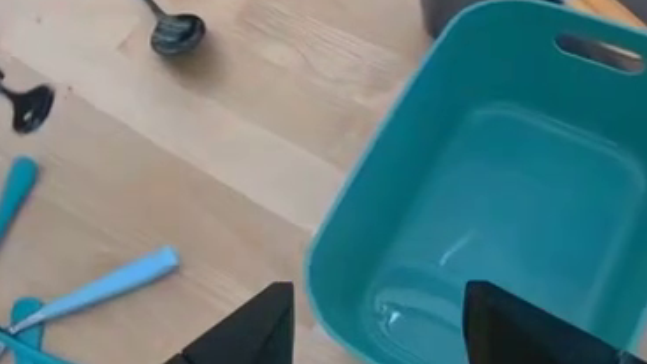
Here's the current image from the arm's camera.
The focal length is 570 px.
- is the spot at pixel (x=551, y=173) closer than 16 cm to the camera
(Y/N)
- N
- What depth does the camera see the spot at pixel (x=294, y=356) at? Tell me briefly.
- 31.3 cm, roughly.
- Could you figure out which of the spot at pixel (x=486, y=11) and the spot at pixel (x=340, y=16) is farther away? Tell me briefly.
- Probably the spot at pixel (x=340, y=16).
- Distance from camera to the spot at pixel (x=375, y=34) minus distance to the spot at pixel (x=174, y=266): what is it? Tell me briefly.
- Close to 6.1 cm.
